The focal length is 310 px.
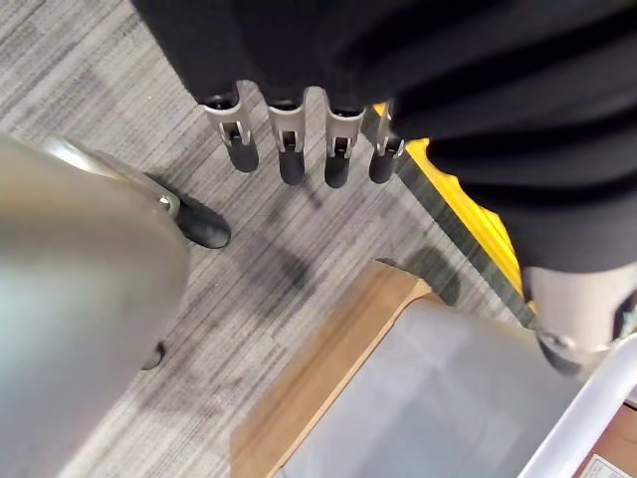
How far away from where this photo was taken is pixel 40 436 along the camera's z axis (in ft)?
0.440

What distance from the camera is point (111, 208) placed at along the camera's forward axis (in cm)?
17.0

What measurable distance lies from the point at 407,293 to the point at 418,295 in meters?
0.018

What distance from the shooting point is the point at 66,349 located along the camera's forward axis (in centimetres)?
13.5

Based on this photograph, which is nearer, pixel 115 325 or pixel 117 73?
pixel 115 325

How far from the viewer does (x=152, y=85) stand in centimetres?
50.8

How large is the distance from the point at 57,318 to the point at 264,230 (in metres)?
0.455

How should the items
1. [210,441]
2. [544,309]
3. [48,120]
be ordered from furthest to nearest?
[210,441], [48,120], [544,309]

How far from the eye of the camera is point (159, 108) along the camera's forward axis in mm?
512

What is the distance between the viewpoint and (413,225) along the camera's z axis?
2.175ft

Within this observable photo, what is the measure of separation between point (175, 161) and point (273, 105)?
48.0 cm

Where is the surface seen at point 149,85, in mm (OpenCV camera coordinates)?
(-286, -279, 507)

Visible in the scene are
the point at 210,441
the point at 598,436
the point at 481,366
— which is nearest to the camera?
the point at 598,436

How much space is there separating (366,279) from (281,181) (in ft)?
0.862

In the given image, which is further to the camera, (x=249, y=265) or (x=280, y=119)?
(x=249, y=265)

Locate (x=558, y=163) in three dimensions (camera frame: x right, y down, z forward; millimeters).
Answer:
(36, -14, 48)

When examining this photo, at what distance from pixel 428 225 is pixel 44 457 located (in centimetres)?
65.9

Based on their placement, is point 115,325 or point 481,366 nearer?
point 115,325

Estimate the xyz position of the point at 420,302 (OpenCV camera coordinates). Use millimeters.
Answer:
(154, 75, 499)

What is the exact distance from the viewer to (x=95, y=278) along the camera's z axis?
5.79 inches

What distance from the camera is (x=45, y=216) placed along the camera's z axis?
5.21 inches

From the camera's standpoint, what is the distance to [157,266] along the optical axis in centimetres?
19.2

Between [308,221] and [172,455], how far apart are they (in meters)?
0.516
